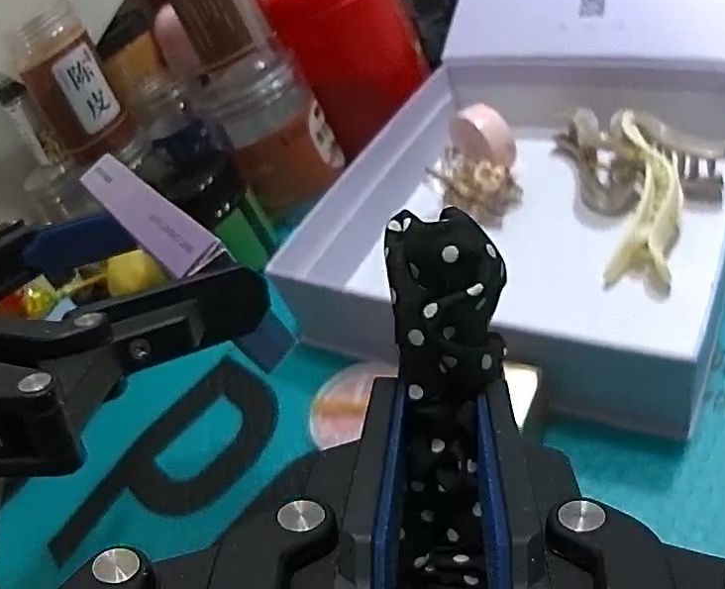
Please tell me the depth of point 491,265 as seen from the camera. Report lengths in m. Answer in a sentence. From the viewpoint of this photo, point 491,265 is 0.10 meters away.
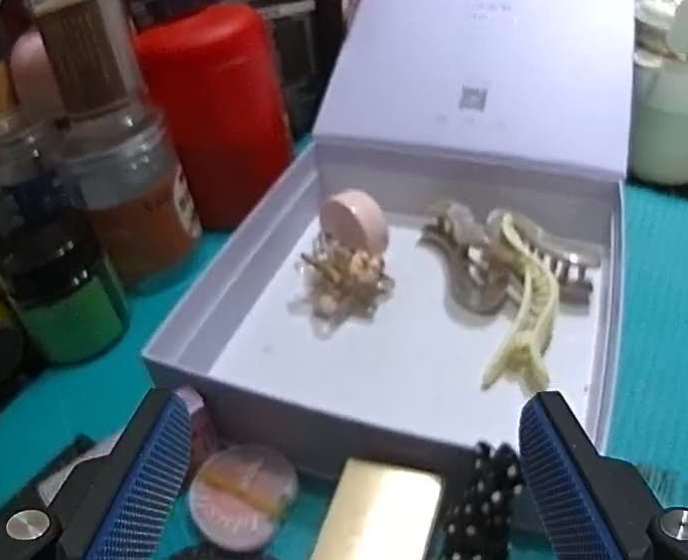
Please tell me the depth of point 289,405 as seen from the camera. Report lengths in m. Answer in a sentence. From the viewpoint of this photo, point 289,405 is 0.27 meters away.
